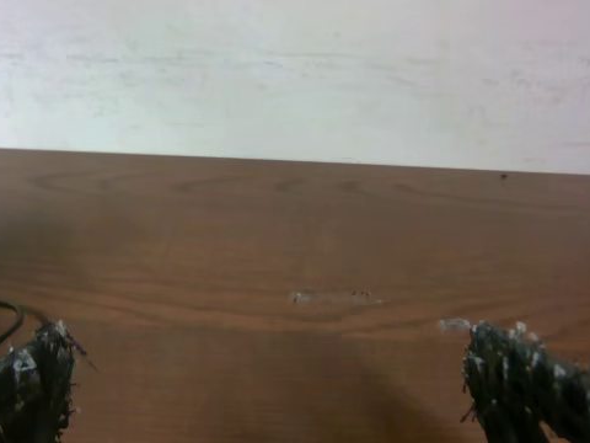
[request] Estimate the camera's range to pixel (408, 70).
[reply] 55.6 cm.
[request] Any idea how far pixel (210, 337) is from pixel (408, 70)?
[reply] 44.3 cm.
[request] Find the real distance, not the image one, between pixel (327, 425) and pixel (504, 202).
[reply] 41.7 cm.
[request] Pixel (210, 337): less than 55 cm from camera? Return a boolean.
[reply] True
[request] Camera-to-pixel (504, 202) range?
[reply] 55.0 cm.
